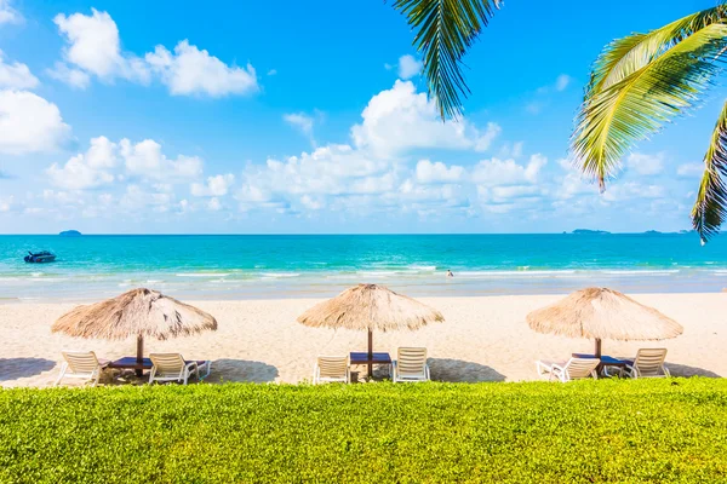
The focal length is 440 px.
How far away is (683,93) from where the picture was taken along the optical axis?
153 inches

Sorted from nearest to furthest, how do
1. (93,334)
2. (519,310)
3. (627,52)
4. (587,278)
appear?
(627,52) → (93,334) → (519,310) → (587,278)

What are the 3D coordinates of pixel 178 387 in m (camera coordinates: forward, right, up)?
(5.04, -2.13, -1.68)

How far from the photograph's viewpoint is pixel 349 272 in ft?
119

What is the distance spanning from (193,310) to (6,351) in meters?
5.42

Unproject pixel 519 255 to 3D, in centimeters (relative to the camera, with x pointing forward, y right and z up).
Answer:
(6531, 2326, -208)

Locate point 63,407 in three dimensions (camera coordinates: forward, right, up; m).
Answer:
(4.25, -2.91, -1.61)

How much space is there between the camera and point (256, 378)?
860 centimetres

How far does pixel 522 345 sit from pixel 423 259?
153 feet

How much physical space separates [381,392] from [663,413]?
2.75 metres

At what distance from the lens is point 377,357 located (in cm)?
859

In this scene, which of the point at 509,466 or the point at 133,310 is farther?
the point at 133,310

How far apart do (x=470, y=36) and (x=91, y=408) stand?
15.5ft

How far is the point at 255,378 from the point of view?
8602 mm

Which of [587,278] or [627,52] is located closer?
[627,52]

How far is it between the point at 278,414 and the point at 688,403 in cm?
418

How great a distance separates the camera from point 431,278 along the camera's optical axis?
3138cm

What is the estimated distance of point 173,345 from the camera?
35.7 feet

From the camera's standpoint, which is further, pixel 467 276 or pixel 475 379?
pixel 467 276

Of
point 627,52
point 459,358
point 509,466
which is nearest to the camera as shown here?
point 509,466

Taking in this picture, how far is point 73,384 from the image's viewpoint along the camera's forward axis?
8180mm

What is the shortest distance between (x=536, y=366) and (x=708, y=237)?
4.73m

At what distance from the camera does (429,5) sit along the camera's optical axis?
3.15 m
